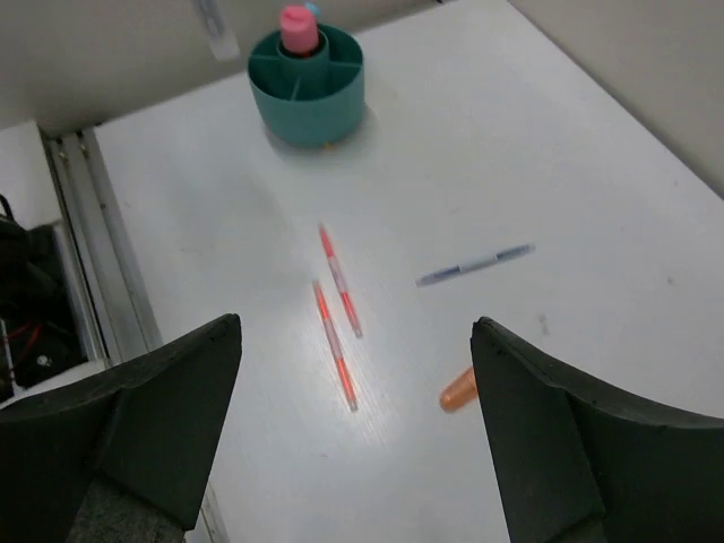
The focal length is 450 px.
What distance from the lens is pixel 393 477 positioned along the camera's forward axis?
1.403ft

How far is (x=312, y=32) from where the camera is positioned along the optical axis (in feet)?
1.667

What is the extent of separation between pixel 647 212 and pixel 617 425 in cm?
60.1

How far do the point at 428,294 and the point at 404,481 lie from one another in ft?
0.651

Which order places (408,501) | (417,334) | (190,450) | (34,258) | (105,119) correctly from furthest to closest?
(105,119) > (34,258) > (417,334) > (408,501) > (190,450)

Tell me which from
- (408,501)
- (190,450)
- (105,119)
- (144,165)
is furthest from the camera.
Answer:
(105,119)

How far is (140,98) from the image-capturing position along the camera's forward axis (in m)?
0.685

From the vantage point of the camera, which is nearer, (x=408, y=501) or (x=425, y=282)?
(x=408, y=501)

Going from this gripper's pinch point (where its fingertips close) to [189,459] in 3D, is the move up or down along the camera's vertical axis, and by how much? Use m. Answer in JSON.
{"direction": "down", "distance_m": 0.028}

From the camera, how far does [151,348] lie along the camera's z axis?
0.489 meters

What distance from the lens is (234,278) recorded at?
525 mm

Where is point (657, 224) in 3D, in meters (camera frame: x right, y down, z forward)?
(0.360, -0.055, 0.553)

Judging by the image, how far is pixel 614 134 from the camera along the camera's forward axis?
62.0cm

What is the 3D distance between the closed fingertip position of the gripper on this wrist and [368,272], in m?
0.378

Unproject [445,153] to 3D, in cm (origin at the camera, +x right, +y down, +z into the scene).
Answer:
(10.0, -15.7, 60.7)

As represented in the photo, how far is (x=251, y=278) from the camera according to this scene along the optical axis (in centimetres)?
52.5

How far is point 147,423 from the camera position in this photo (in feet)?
0.291

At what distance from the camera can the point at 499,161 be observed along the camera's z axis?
0.600 metres

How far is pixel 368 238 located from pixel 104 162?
0.385 metres

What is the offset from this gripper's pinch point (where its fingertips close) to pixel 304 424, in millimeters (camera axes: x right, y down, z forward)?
(-62, 140, 301)

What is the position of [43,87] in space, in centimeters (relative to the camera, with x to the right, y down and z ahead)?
(-45.4, -25.0, 60.7)

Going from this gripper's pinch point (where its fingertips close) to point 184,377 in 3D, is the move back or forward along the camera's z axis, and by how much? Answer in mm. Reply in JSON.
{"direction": "back", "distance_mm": 43}

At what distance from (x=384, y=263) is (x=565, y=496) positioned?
458 mm

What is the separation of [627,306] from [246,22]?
2.176 feet

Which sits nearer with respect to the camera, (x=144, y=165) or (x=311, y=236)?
(x=311, y=236)

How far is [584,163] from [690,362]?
0.916 ft
